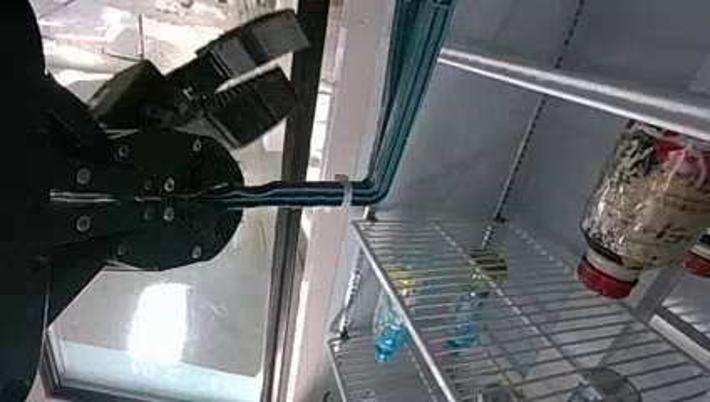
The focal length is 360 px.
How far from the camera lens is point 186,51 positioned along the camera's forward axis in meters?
0.802

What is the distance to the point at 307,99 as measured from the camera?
2.333ft

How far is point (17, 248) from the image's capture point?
0.092 m

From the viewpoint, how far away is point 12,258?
94 mm

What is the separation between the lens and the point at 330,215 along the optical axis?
679mm

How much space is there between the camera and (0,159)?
3.45 inches
